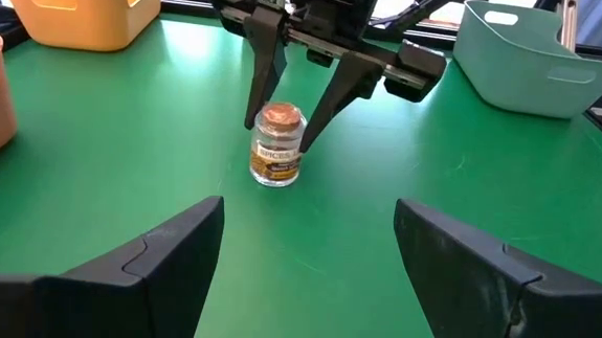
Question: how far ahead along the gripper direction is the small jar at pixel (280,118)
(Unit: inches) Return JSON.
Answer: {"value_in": 5}

